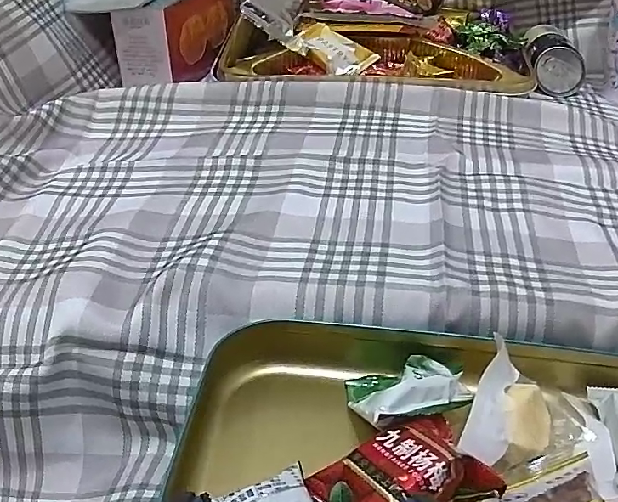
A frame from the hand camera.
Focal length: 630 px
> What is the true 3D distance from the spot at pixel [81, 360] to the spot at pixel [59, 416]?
38 mm.
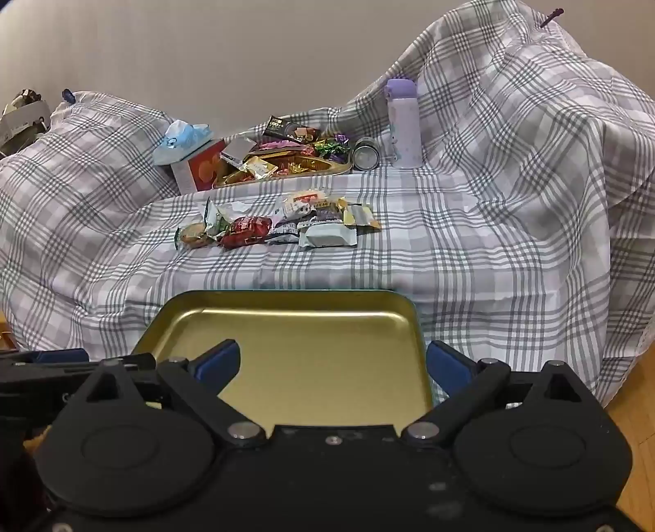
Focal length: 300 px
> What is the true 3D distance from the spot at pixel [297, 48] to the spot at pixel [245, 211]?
433 mm.
